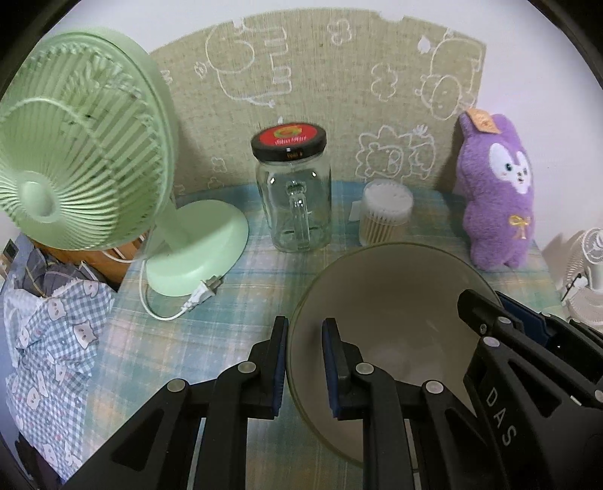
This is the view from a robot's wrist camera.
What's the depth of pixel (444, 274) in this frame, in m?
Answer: around 0.125 meters
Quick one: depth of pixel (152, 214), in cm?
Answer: around 16.1 centimeters
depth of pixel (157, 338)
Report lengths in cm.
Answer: around 22.9 centimeters
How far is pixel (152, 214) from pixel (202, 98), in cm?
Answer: around 20.7 centimeters
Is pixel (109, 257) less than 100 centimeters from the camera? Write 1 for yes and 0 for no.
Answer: 1
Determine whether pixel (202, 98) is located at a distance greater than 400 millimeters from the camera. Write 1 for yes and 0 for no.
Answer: 0
